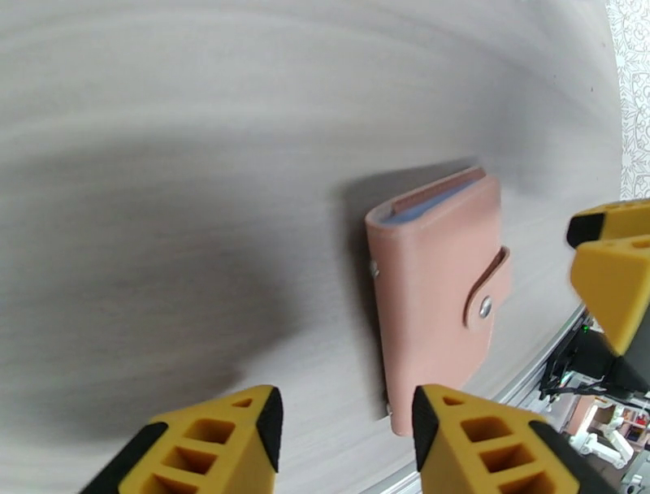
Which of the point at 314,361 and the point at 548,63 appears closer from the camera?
the point at 314,361

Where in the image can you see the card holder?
[435,301]

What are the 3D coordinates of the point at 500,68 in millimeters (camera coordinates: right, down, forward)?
(90, -93, 150)

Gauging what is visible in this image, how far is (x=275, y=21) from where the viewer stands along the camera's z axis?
0.082 metres

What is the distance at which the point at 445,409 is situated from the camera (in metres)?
0.072

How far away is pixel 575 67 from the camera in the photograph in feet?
0.761

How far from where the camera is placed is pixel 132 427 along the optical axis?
0.258 feet

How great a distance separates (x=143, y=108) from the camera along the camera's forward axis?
6.9 centimetres

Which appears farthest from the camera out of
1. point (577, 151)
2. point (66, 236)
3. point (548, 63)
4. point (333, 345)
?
point (577, 151)

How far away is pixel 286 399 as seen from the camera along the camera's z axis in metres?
0.111

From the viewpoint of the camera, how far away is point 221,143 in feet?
0.272

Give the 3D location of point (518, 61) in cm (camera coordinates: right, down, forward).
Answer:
(11.1, -10.9, 16.1)

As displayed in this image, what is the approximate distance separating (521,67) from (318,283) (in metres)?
0.177

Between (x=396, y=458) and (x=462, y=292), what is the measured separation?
0.374 ft

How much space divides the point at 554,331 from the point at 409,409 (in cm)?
27.1

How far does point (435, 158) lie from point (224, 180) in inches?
3.30

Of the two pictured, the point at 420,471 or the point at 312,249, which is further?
the point at 312,249

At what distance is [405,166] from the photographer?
121mm
